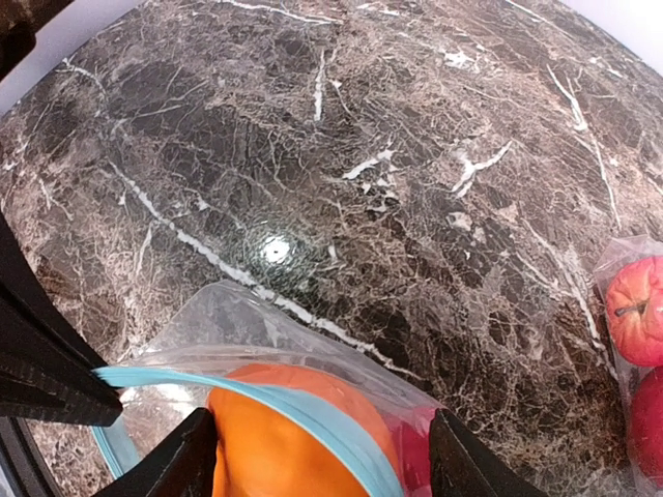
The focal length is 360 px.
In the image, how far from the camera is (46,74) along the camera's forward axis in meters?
0.34

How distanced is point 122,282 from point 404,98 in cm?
24.2

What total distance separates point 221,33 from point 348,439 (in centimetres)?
36.4

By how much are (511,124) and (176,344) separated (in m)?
0.28

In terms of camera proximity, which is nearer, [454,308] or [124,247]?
[454,308]

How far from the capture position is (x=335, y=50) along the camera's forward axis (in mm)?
276

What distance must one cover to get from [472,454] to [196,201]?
21.8cm

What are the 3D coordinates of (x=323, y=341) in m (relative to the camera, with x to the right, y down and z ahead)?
(0.001, 0.050, 0.190)

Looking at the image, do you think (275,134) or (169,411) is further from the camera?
(275,134)

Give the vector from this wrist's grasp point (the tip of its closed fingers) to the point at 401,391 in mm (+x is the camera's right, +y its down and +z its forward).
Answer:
(42, 24, 82)

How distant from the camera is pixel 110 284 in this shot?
0.21 meters

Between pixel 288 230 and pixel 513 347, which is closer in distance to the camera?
pixel 513 347

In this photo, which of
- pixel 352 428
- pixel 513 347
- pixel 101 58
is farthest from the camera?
pixel 101 58

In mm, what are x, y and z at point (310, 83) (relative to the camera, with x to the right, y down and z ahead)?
(-9, -132, 262)

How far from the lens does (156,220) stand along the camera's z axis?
228mm

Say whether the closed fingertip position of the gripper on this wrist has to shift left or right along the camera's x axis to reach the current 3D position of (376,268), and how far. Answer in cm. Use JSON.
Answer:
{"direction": "right", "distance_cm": 3.1}

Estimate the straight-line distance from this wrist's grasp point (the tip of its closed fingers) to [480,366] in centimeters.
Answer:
12.2

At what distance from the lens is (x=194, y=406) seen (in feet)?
0.60

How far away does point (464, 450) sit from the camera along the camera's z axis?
0.07 m

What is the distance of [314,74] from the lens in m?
0.27

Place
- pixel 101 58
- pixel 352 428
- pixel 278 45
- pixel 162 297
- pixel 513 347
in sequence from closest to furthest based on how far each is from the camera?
1. pixel 352 428
2. pixel 513 347
3. pixel 162 297
4. pixel 278 45
5. pixel 101 58

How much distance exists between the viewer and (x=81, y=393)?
7.3 cm

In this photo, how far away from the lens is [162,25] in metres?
0.33

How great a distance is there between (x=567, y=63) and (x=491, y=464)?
1.198ft

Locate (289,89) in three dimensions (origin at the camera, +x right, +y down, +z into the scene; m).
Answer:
(-0.026, -0.126, 0.261)

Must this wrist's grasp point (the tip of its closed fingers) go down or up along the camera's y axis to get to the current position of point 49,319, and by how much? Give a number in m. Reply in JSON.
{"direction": "up", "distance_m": 0.034}

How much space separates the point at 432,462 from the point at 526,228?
171 mm
